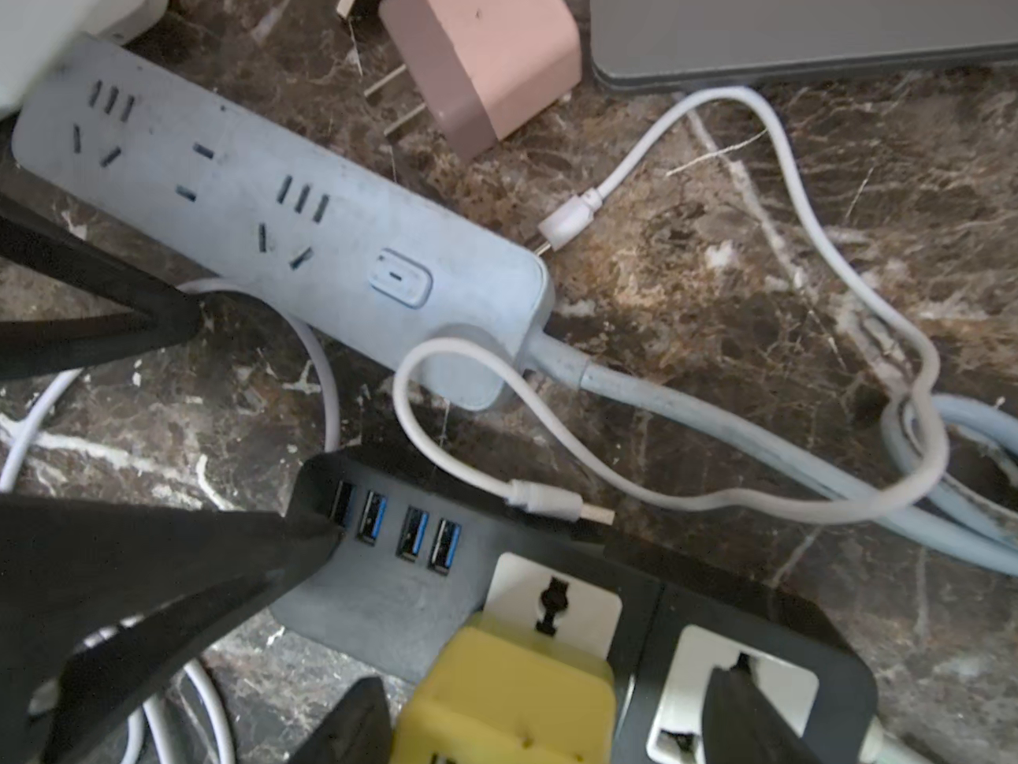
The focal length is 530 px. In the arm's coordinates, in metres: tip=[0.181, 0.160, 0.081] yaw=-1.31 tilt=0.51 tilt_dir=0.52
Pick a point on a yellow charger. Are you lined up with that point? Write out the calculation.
Yellow charger: pixel (499, 750)
Where the gripper would land: (575, 617)
Error right in the picture ≈ -0.009 m
Error up in the picture ≈ -0.006 m
Picture right, in the arm's axes = (cos(yaw), sin(yaw)) = (cos(-1.31), sin(-1.31)) = (0.258, -0.966)
Picture up, in the arm's axes = (-sin(yaw), cos(yaw)) = (0.966, 0.258)
Move = error right × picture right + error up × picture up = -0.009 × (0.258, -0.966) + (-0.006) × (0.966, 0.258) = (-0.008, 0.007) m
Goal = tip + move = (0.181, 0.160) + (-0.008, 0.007) = (0.173, 0.167) m
Distance to move = √((-0.008)² + 0.007²) = 0.011 m
Lined up (within 0.02 m)? 0.011 < 0.02, so yes
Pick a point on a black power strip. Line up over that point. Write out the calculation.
Black power strip: pixel (385, 600)
Where the gripper would land: (575, 617)
Error right in the picture ≈ -0.051 m
Error up in the picture ≈ 0.001 m
Picture right, in the arm's axes = (cos(yaw), sin(yaw)) = (cos(-1.31), sin(-1.31)) = (0.258, -0.966)
Picture up, in the arm's axes = (-sin(yaw), cos(yaw)) = (0.966, 0.258)
Move = error right × picture right + error up × picture up = -0.051 × (0.258, -0.966) + 0.001 × (0.966, 0.258) = (-0.012, 0.050) m
Goal = tip + move = (0.181, 0.160) + (-0.012, 0.050) = (0.169, 0.210) m
Distance to move = √((-0.012)² + 0.050²) = 0.051 m
Lined up before the move (within 0.02 m)? 0.051 ≥ 0.02, so no
